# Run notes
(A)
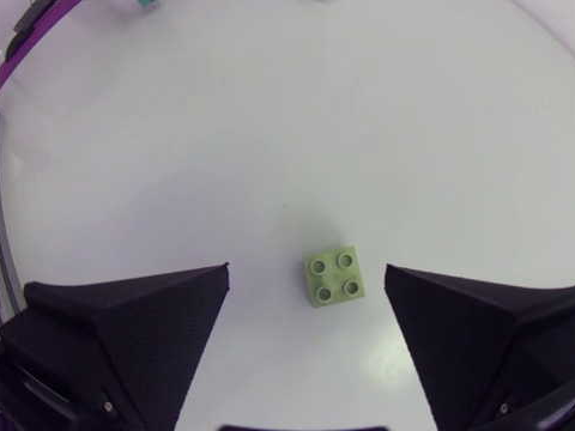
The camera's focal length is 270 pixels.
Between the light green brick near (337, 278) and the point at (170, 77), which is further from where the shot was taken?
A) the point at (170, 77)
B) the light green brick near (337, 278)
A)
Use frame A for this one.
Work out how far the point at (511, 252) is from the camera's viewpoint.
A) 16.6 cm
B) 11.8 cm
A)
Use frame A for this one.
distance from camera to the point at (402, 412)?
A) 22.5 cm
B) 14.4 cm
B)
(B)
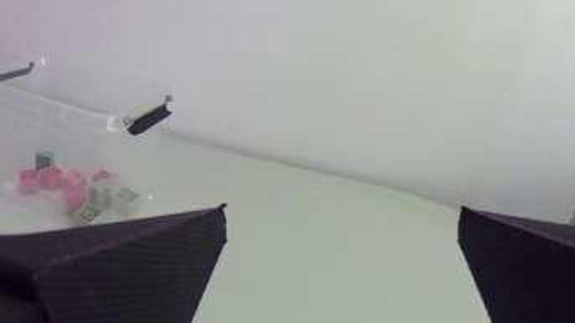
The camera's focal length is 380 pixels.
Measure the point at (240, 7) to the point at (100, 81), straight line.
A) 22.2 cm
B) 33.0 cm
B)
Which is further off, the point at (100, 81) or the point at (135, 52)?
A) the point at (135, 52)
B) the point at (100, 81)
A)
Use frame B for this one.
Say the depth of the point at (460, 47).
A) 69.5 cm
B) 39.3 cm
A)
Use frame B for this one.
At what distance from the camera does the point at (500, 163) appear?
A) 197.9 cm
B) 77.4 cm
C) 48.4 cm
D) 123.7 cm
B)
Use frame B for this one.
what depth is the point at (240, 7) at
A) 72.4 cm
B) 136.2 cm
A)
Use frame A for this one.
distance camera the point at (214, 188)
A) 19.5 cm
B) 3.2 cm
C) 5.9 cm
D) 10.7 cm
A)
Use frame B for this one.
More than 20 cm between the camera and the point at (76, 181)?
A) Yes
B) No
A)
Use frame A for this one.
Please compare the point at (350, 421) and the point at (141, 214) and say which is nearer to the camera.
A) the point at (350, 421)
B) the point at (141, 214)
A)
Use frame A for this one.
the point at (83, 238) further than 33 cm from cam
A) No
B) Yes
A)
